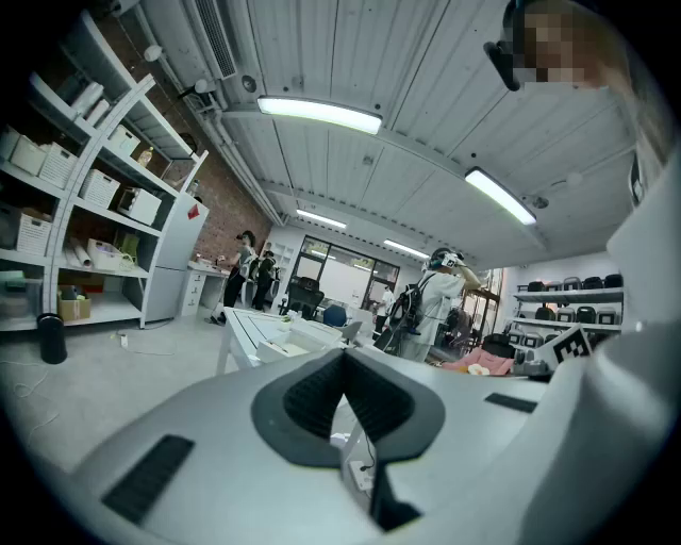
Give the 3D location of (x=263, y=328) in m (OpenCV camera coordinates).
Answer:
(-0.389, 0.286, 0.722)

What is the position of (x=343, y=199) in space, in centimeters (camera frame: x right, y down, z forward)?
(1.9, -147.0, 315.7)

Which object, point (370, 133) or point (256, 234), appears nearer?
point (370, 133)

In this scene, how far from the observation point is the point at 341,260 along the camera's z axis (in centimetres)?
438.6

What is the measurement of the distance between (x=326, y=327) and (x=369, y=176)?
2.316 meters

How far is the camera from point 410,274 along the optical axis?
4424 mm

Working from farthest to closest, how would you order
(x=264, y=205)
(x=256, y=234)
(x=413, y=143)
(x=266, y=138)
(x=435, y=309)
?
(x=256, y=234) → (x=264, y=205) → (x=266, y=138) → (x=413, y=143) → (x=435, y=309)

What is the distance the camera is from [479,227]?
91.32 inches

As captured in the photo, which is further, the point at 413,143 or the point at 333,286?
the point at 333,286

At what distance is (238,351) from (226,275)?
252.9 centimetres

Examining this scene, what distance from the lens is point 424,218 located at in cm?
281.9

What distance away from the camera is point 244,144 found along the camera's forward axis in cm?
206.0

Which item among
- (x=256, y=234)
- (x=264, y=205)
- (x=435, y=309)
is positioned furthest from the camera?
(x=256, y=234)

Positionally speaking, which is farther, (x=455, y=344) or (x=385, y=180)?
(x=455, y=344)

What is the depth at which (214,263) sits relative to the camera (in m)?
2.708

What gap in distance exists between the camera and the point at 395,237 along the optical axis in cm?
398.4

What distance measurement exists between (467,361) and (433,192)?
94.22 inches

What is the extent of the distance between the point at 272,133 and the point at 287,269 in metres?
3.244

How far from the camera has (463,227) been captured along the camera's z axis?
253.7cm

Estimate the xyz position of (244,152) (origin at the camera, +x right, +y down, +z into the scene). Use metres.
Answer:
(-1.796, -2.164, 2.282)

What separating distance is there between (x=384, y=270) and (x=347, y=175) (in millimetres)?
2776

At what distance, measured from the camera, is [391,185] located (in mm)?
2304

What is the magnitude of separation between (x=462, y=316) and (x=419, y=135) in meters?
5.896
